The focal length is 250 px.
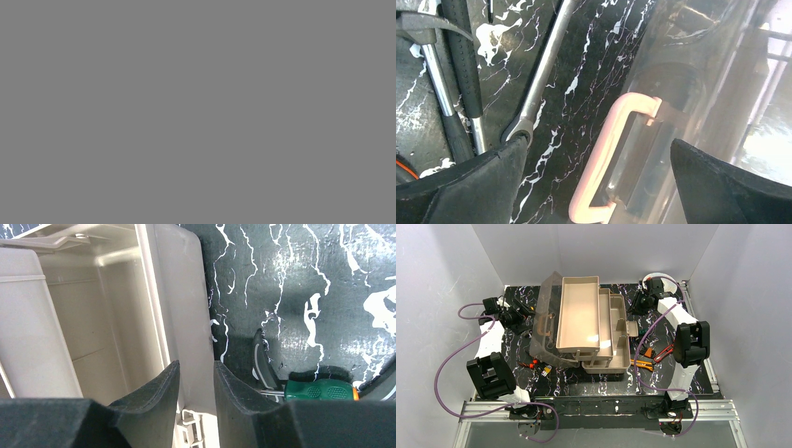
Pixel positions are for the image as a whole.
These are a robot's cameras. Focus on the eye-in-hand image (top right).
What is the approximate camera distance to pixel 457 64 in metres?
0.218

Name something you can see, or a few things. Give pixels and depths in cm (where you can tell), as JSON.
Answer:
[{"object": "hammer", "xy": [398, 25], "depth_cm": 17.8}, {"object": "wrench", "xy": [546, 65], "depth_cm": 28.4}, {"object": "cream handle", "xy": [600, 156]}]

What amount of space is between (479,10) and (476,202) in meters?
0.193

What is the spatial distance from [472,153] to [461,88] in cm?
7.0

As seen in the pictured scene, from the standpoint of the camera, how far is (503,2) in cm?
23.8

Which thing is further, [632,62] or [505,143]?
[632,62]

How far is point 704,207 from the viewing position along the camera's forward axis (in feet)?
0.323

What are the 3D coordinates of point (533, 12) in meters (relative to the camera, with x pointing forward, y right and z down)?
(0.264, -0.064, -0.106)

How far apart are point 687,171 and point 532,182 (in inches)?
10.53

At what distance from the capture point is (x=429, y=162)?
9.40 inches

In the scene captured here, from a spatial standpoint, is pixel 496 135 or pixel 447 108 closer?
pixel 447 108

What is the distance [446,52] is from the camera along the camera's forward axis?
21.8cm

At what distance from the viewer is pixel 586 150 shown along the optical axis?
1.324 feet

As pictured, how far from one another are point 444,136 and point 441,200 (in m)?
0.197

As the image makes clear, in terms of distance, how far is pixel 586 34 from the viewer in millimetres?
324

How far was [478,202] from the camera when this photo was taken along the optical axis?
0.305 feet

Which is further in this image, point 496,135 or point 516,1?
point 496,135

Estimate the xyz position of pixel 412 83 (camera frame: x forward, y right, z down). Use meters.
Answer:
(0.209, -0.152, -0.024)
